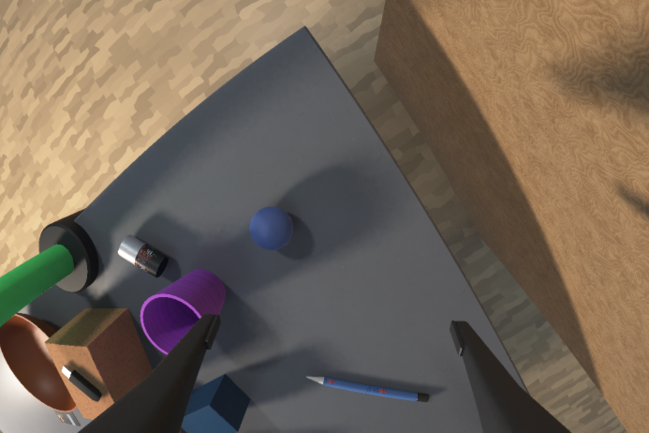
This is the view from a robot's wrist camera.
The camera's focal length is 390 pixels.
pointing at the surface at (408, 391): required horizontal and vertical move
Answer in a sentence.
Lining up the fingers on the surface at (408, 391) means moving them 8.0 cm right and 23.9 cm down.
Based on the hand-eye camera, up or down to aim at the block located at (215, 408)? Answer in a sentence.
Judging by the wrist camera, the tool tip reaches alignment with the block located at (215, 408) by moving down.
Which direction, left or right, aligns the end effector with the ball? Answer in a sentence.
With respect to the fingers, the ball is located on the left.
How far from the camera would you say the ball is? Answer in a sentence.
The distance between the camera and the ball comes out to 32.9 cm.
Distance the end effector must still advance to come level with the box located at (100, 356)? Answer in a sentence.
For the fingertips to be even with the box located at (100, 356), the arm must advance 11.5 cm.
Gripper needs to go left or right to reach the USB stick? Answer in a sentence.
Compared with the jaws, the USB stick is off to the left.
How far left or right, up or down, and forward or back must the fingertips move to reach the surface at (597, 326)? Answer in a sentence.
To bring the fingertips to the surface at (597, 326), the gripper must move 28.5 cm right, 14.3 cm down and 13.8 cm forward.
